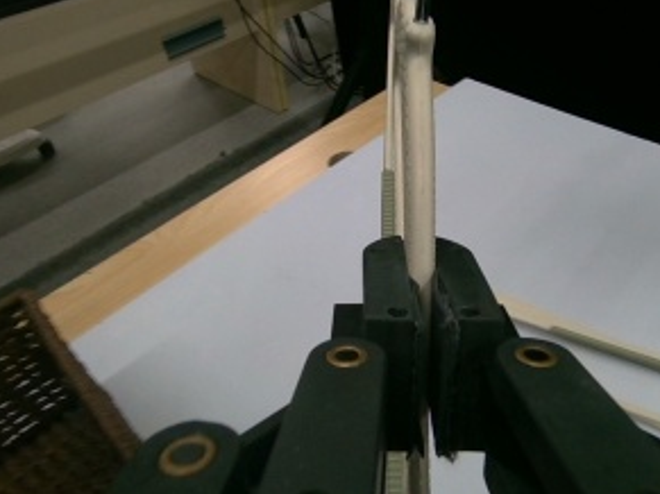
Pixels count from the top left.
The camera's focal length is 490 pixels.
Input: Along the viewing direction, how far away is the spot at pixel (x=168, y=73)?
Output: 2179 millimeters
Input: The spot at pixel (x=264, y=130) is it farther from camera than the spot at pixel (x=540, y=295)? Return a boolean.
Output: true
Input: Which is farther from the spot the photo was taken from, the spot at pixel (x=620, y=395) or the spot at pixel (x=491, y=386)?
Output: the spot at pixel (x=620, y=395)
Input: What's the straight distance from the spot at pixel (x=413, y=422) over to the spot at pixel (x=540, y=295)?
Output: 403 millimeters
